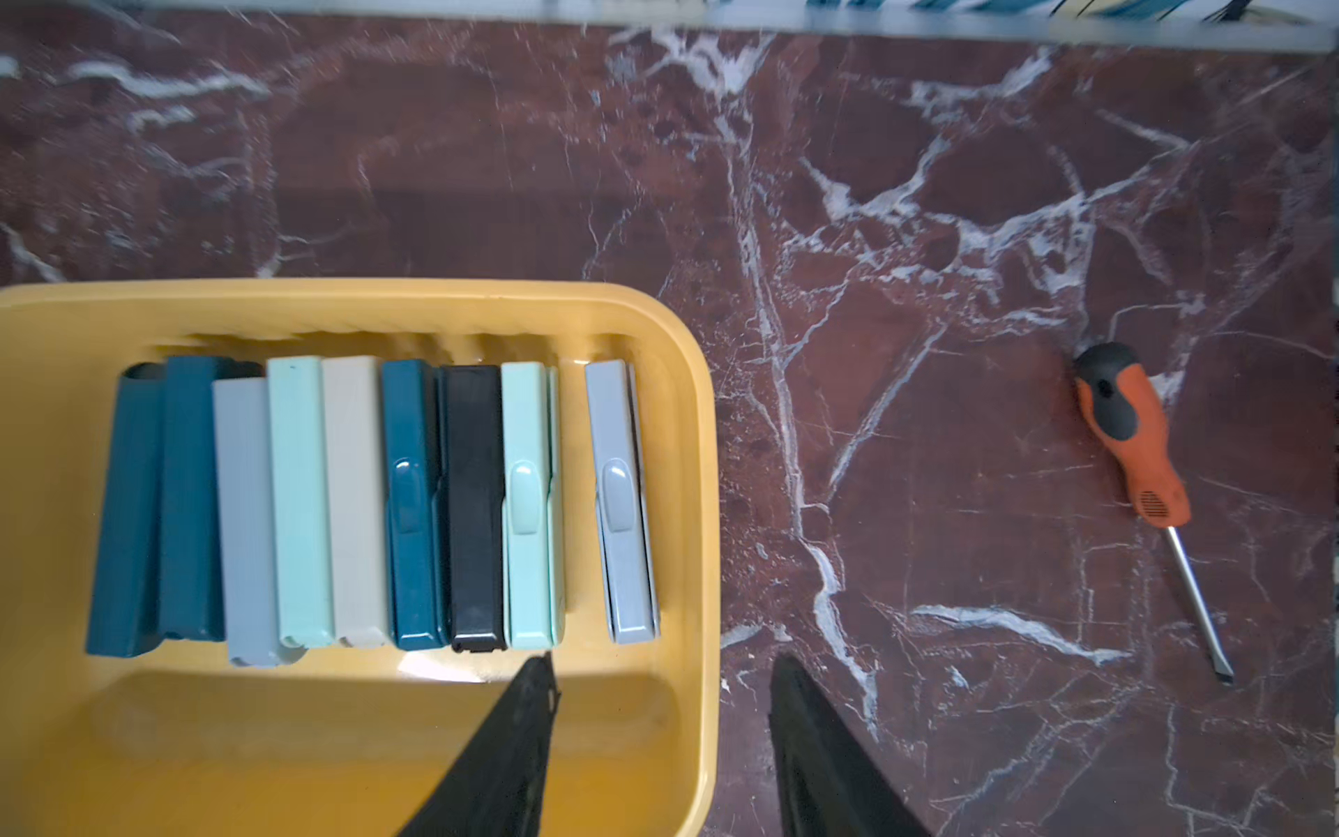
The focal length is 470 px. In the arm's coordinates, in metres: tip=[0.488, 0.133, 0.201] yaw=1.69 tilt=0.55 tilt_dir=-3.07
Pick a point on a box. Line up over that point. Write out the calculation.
Box: pixel (697, 448)
Going straight down, the gripper lands at: (652, 540)
Gap right in the image ≈ 0.020 m
Gap up in the image ≈ 0.044 m
Image right, in the arm's axes = (cos(yaw), sin(yaw)) = (cos(1.69), sin(1.69)) = (-0.119, 0.993)
Image up, in the arm's axes = (-sin(yaw), cos(yaw)) = (-0.993, -0.119)
Move = gap right · image right + gap up · image up = 0.020 · (-0.119, 0.993) + 0.044 · (-0.993, -0.119) = (-0.046, 0.015) m
Target = tip + move = (0.488, 0.133) + (-0.046, 0.015) = (0.442, 0.148) m
Length of the move = √((-0.046)² + 0.015²) = 0.048 m
Lined up to begin with (within 0.02 m)? 0.048 ≥ 0.02, so no
